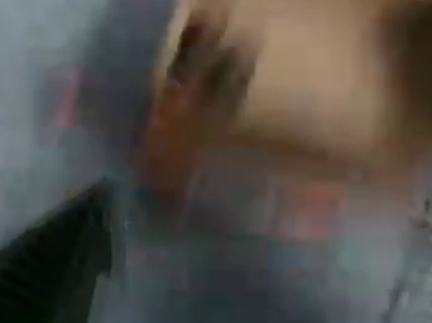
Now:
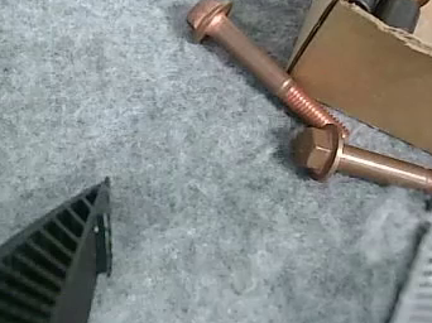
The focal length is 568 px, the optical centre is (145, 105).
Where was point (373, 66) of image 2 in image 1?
moved
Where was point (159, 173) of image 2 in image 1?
hidden
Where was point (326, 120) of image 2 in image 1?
moved
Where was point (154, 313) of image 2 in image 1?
out of view
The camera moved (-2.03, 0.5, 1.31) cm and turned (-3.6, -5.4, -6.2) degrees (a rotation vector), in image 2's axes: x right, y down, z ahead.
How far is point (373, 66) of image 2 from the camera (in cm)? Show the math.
In image 1: it moved, so can't triangulate
Depth by eye ≈ 18.9 cm
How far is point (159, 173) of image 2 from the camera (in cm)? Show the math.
In image 1: hidden, so can't triangulate
Depth by eye ≈ 18.6 cm
